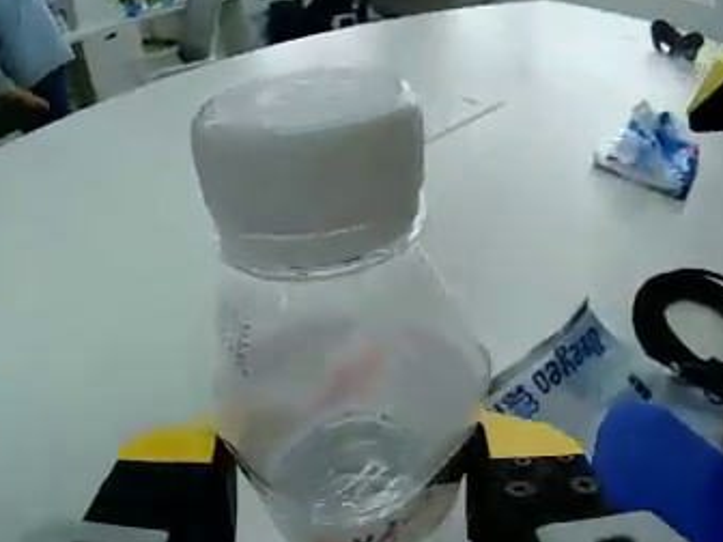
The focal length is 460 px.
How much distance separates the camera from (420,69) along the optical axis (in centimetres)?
69.5

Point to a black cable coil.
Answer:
[702,327]

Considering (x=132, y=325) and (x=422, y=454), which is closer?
(x=422, y=454)

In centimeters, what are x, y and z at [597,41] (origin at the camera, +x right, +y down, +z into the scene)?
(60.8, -55.9, 93.5)

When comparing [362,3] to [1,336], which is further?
[362,3]

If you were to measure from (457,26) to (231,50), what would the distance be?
2.385 metres

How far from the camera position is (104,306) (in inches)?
11.34

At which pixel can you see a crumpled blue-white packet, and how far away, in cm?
(655, 149), 35.5 cm

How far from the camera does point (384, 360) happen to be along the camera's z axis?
3.10 inches

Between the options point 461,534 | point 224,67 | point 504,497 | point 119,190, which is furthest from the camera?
point 224,67

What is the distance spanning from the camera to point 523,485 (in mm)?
76

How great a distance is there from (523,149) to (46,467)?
48.5 centimetres

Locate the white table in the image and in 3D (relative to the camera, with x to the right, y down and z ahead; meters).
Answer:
(78, 280), at (-0.222, 0.012, 0.311)

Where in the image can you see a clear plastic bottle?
[334,345]

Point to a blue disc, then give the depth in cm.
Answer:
(674,478), 15.9 cm

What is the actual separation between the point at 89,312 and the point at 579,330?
0.314m

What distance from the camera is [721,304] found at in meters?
0.245

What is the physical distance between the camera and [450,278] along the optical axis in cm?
29.8

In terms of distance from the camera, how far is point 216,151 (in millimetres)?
56

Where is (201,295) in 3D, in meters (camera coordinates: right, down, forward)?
(-0.108, 0.018, 0.296)

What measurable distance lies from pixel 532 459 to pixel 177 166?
46.4cm

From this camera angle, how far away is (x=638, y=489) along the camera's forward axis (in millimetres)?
161
